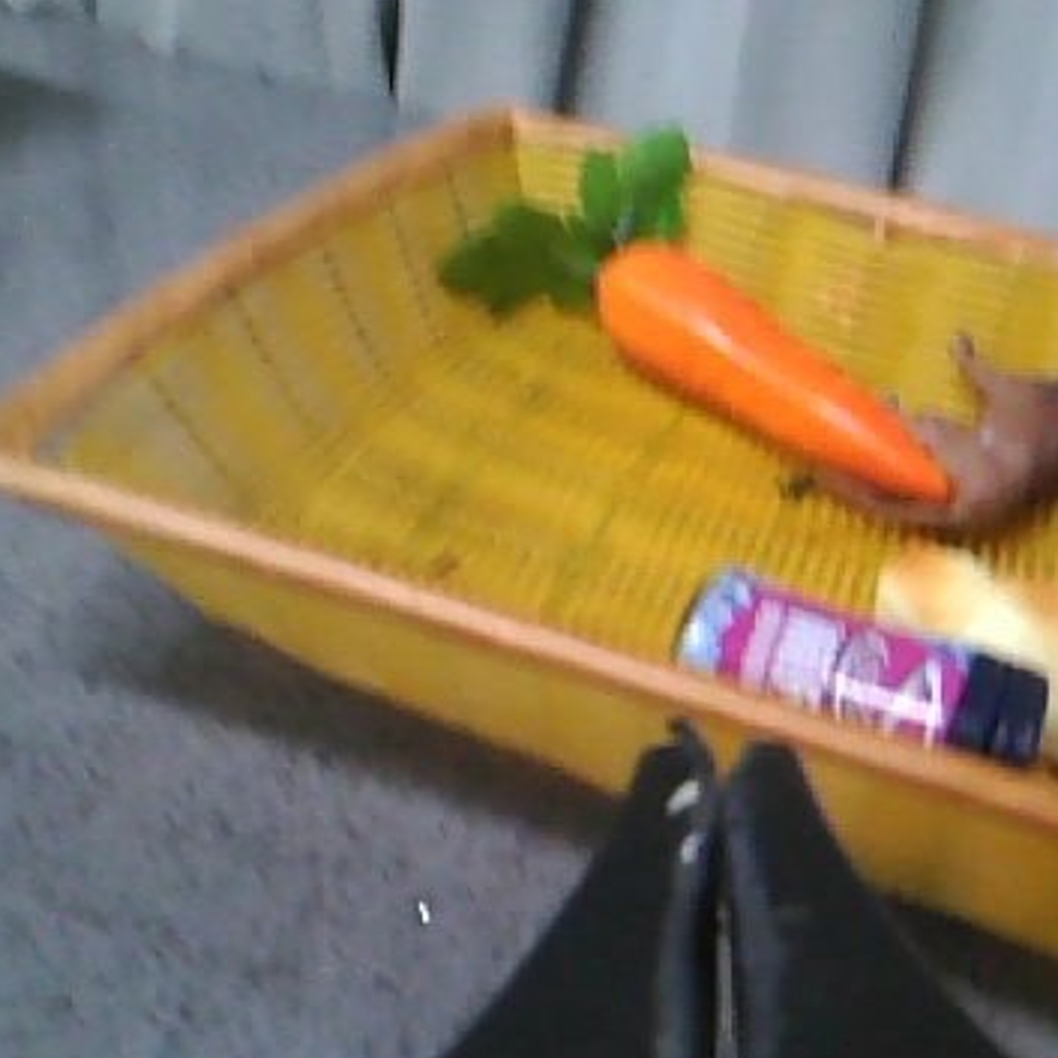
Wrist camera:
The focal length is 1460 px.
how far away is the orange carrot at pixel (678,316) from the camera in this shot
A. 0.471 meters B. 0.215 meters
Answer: A. 0.471 meters
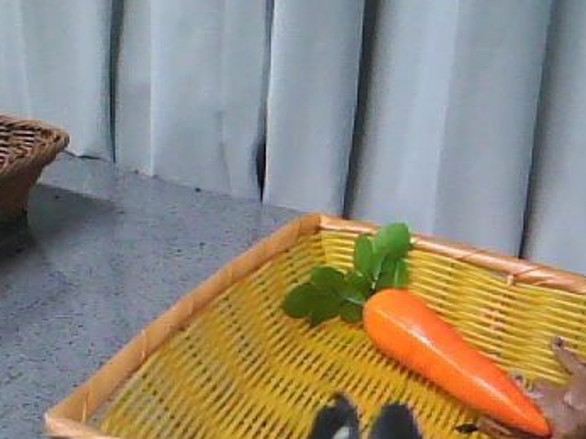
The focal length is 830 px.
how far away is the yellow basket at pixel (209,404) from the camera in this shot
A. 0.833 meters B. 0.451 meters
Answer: B. 0.451 meters
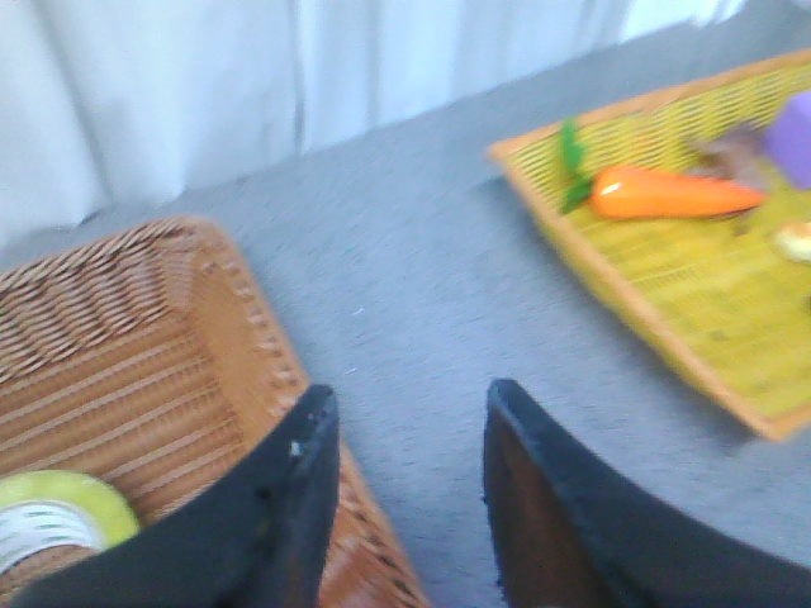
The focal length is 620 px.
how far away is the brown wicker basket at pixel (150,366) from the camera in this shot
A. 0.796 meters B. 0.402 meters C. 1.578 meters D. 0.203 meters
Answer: B. 0.402 meters
